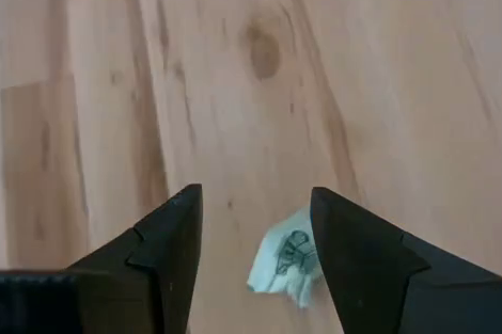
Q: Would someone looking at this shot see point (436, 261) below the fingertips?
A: Yes.
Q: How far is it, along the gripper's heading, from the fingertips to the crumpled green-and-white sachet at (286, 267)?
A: 4.6 cm along the approach axis.
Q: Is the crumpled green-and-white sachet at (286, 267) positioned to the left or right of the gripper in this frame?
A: Right, I think.
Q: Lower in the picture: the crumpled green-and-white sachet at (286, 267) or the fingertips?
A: In the picture, the crumpled green-and-white sachet at (286, 267) appears lower than the fingertips.
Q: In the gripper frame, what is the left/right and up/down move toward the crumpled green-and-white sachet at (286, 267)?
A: Move 1.8 cm to the right and 6.2 cm down.
